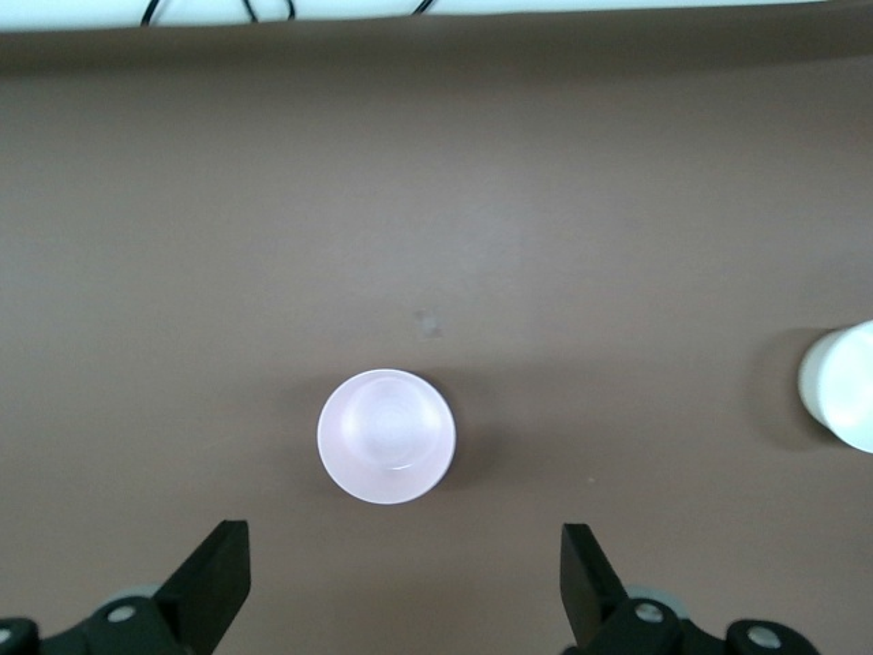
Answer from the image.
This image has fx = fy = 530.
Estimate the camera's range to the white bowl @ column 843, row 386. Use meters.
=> 0.468m.
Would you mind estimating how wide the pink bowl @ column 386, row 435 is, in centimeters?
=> 12.5cm.
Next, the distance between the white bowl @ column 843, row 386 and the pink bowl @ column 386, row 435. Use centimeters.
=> 41.5cm.
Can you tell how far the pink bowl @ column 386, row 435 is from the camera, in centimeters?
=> 50.1cm.
